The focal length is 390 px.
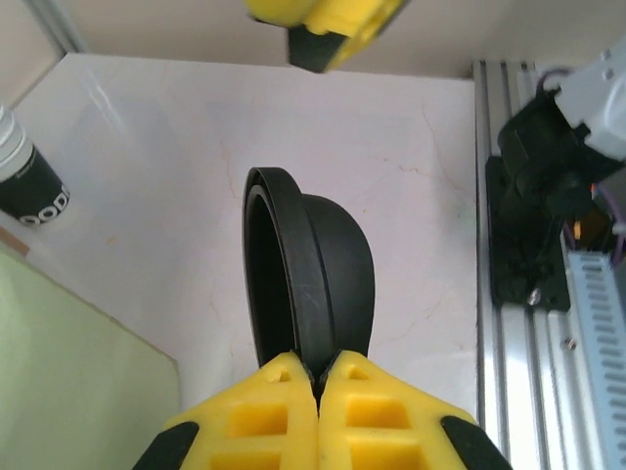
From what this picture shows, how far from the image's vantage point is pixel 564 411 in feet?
1.053

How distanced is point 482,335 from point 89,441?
1.058ft

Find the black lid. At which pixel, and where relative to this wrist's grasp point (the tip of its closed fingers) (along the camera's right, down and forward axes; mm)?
(318, 279), offset (0, -24, -2)

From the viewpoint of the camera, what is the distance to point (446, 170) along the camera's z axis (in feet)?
1.563

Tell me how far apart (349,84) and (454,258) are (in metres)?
0.322

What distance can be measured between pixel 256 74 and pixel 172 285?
373mm

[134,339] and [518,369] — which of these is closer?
[134,339]

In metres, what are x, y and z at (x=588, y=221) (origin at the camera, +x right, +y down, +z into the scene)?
(0.301, -0.014, 0.418)

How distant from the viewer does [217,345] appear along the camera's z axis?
372 mm

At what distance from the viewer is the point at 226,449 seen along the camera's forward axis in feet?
0.191

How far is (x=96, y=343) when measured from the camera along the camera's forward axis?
0.752ft

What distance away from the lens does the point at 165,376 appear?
1.058ft

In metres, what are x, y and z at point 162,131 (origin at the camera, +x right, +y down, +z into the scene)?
(-0.217, -0.148, 0.551)

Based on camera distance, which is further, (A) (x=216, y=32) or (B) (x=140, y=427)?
(A) (x=216, y=32)

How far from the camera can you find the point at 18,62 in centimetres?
64.3

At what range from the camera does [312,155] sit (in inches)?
19.88

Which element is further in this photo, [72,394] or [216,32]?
[216,32]

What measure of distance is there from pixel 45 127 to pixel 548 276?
0.698 metres
